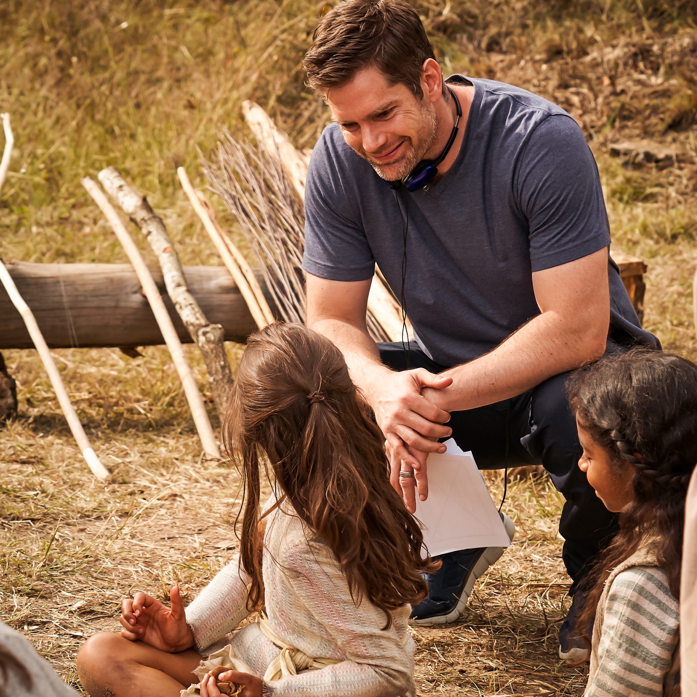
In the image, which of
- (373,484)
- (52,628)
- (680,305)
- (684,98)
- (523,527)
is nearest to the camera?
(373,484)

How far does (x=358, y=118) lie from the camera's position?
4.04 metres

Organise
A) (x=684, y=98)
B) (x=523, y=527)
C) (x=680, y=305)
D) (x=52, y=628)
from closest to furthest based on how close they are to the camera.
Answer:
(x=52, y=628) → (x=523, y=527) → (x=680, y=305) → (x=684, y=98)

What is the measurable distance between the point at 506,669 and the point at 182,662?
1.05m

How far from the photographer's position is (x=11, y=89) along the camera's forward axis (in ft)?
43.5

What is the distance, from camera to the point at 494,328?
4473 mm

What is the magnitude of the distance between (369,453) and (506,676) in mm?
1202

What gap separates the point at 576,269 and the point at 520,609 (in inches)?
45.2

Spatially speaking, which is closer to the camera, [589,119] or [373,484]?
[373,484]

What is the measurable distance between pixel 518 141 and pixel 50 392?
4.28m

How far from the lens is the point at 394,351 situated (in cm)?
494

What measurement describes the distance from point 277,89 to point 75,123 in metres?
1.79

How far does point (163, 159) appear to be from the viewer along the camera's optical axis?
11.9 m

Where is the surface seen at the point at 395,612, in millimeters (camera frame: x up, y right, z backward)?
(-521, 92, -3062)

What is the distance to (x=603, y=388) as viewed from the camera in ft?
9.50

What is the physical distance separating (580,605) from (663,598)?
120 cm

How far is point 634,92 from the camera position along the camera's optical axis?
12.5 meters

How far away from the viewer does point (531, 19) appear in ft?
45.1

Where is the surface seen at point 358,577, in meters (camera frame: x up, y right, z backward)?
(-0.42, 0.02, -2.85)

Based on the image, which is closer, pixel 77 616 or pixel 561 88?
pixel 77 616

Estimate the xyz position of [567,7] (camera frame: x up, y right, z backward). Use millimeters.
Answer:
(3041, 1959, -13852)

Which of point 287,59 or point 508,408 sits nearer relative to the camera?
point 508,408

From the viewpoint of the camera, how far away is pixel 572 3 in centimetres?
1380
